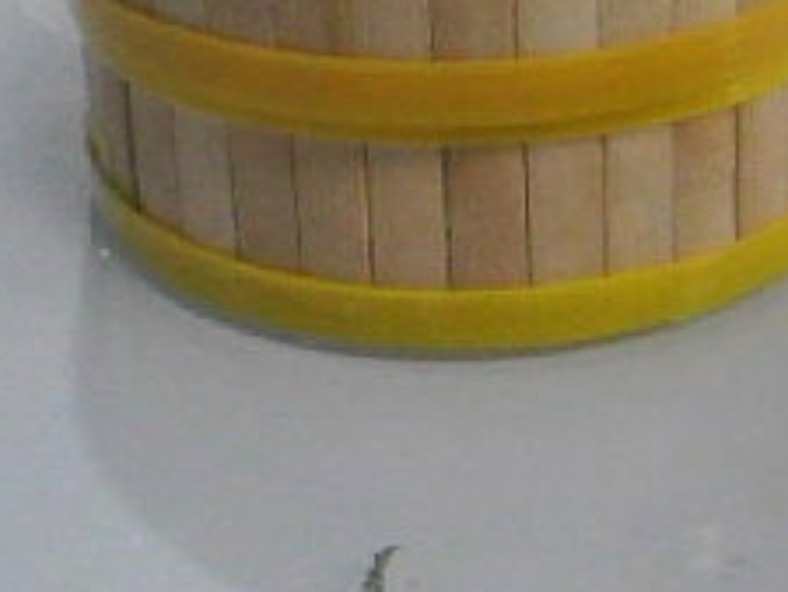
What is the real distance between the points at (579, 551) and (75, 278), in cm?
16.4
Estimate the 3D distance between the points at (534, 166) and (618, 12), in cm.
4.1
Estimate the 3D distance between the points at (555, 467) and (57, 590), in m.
0.103
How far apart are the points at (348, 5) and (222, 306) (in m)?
0.094
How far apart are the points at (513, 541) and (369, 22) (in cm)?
11.1
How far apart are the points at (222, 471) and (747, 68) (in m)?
0.146
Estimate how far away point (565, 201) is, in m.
0.390
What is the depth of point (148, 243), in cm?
42.3
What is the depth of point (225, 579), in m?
0.339
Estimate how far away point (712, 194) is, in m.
0.406
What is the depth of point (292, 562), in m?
0.343
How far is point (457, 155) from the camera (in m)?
0.383
